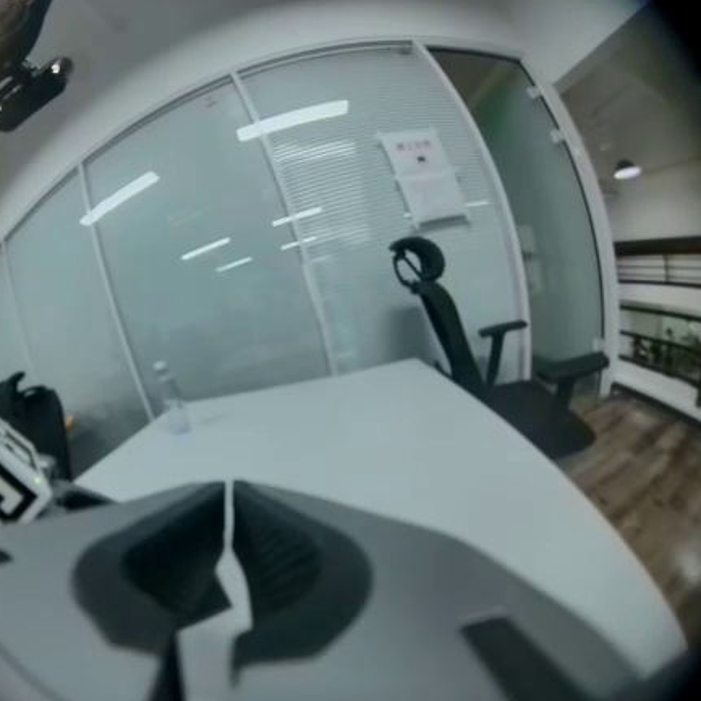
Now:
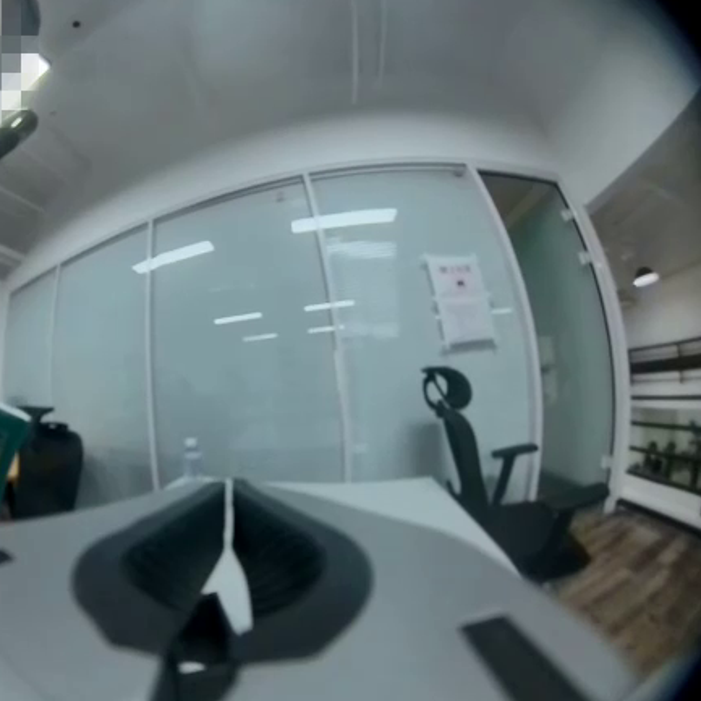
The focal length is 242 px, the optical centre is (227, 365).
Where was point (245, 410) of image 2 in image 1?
[220, 332]
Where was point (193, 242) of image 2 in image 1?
[135, 177]
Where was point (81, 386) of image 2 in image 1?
[59, 353]
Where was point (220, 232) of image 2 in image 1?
[159, 157]
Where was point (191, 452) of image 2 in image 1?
[163, 375]
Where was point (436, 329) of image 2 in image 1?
[401, 209]
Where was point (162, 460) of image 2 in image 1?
[152, 400]
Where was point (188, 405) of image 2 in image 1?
[164, 341]
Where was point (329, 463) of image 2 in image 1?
[314, 369]
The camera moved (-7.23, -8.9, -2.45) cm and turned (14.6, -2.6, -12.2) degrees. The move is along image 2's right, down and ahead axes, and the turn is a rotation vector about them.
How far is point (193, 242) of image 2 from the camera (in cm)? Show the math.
Match in image 1: (135, 177)
Lens distortion: too large to triangulate
Estimated depth ≈ 146.2 cm
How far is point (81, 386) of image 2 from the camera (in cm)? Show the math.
Match in image 1: (59, 353)
Lens distortion: too large to triangulate
Estimated depth ≈ 169.3 cm
